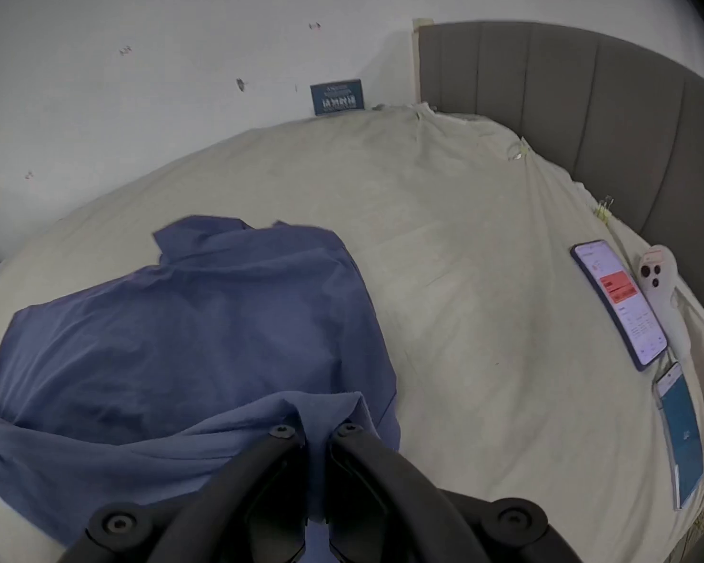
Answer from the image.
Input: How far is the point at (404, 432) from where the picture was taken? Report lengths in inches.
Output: Roughly 6.3 inches.
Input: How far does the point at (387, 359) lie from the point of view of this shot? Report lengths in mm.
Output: Looks like 187 millimeters.
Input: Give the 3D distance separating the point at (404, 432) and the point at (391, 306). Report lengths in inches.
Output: It's about 4.1 inches.
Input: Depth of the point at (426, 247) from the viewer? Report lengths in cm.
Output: The point at (426, 247) sits about 27.5 centimeters away.
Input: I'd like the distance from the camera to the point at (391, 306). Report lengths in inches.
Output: Maybe 9.1 inches.
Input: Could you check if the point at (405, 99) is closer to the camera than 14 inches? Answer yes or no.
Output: no
